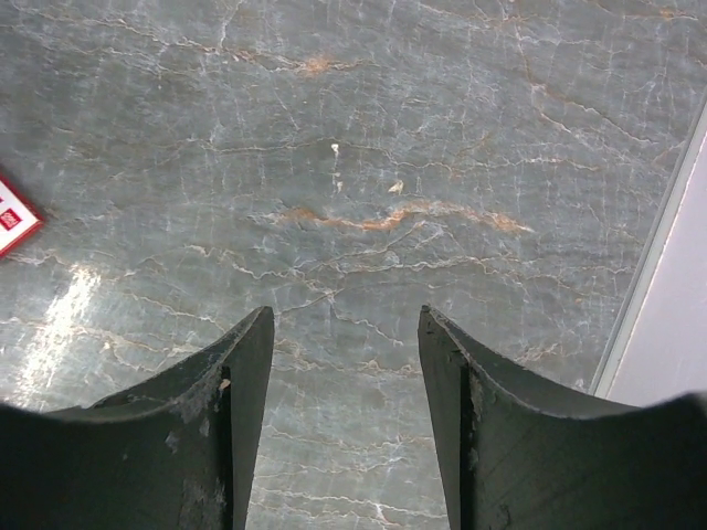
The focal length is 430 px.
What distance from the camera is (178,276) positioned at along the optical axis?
0.872ft

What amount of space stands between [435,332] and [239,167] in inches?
7.68

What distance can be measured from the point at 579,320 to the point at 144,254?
29.5 centimetres

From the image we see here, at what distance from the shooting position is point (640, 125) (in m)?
0.318

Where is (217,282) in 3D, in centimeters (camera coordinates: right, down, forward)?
(-8.4, 1.0, 26.9)

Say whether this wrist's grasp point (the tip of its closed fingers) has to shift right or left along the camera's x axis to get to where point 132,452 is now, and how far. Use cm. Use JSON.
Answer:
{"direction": "left", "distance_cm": 2.5}

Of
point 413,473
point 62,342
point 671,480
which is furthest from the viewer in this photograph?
point 413,473

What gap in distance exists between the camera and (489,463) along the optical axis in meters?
0.079

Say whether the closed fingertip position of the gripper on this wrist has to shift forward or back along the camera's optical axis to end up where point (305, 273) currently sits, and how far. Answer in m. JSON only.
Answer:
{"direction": "forward", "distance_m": 0.128}

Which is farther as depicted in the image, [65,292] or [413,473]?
[413,473]

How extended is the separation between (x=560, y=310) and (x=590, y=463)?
27.7cm

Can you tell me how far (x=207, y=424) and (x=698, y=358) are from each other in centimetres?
32.4

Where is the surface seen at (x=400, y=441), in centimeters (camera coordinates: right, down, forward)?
(3.2, 11.5, 28.2)

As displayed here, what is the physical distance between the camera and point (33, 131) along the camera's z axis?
0.843 ft

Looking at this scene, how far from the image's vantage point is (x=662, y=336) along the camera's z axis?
303 mm

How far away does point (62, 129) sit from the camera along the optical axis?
0.259m

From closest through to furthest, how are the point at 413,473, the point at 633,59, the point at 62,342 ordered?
the point at 62,342
the point at 413,473
the point at 633,59

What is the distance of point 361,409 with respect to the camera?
0.279 meters

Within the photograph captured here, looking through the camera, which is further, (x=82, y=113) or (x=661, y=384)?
(x=661, y=384)

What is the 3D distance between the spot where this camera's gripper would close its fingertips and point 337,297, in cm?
13.0

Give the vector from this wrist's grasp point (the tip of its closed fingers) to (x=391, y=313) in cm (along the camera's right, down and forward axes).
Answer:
(2.9, 1.3, 13.5)

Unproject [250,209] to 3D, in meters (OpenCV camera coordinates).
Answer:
(-0.064, -0.036, 0.274)

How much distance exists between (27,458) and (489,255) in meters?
0.286

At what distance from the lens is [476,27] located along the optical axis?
0.301 metres

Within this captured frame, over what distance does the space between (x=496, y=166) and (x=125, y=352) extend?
27.0 centimetres

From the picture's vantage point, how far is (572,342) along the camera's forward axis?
30.3 cm
